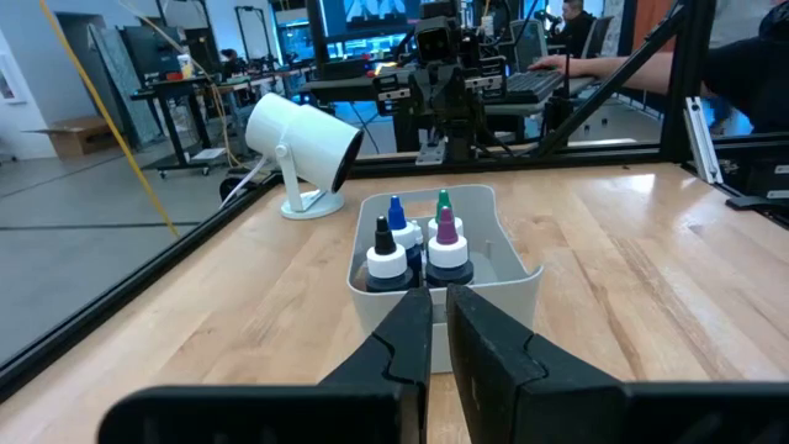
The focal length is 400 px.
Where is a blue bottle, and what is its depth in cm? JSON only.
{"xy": [403, 233], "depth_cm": 30.7}
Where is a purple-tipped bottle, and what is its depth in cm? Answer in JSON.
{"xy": [450, 267], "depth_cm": 28.3}
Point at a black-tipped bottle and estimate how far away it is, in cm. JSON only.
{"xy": [390, 275], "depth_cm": 28.0}
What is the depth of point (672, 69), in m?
0.661
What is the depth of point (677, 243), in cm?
45.1
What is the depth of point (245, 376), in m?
0.330
